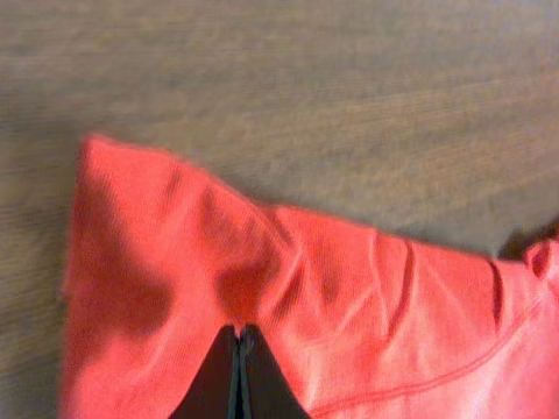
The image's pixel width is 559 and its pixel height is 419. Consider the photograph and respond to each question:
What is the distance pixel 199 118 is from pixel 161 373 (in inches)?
3.34

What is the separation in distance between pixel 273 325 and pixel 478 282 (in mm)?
110

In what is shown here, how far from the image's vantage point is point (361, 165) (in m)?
0.164

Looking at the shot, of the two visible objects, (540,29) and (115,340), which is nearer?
(115,340)

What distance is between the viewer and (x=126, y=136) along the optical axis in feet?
0.385

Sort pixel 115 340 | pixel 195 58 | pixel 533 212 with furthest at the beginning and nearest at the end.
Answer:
1. pixel 533 212
2. pixel 195 58
3. pixel 115 340

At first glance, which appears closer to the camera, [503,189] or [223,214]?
[223,214]

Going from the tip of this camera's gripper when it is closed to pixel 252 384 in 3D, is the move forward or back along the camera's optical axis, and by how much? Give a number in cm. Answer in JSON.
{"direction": "back", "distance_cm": 3.1}

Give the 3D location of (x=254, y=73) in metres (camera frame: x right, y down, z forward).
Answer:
(-0.010, -0.051, 0.143)

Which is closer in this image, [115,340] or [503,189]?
[115,340]

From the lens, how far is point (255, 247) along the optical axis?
13.0cm

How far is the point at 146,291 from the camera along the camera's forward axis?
0.371 feet

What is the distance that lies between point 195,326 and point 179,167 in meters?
0.052

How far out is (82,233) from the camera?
107 mm

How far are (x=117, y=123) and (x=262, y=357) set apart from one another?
0.085 m

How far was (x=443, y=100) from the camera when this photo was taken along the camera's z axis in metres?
0.194

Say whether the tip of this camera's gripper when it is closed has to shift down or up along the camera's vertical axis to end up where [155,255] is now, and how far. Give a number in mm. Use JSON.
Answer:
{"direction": "up", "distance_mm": 20}

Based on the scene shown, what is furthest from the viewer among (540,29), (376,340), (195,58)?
(540,29)

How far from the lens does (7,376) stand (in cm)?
9.5

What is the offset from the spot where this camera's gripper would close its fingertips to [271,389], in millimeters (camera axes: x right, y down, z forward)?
(9, -4, -32)

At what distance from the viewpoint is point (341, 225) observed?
152 mm

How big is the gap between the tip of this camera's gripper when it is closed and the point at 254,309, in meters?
0.035

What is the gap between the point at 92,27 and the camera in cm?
11.5

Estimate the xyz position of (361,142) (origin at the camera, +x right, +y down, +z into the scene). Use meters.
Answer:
(0.035, -0.029, 0.165)

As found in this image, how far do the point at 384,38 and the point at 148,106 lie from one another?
11.7 cm

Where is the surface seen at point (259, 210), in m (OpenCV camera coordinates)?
(-0.007, 0.000, 0.135)

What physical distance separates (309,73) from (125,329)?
0.386ft
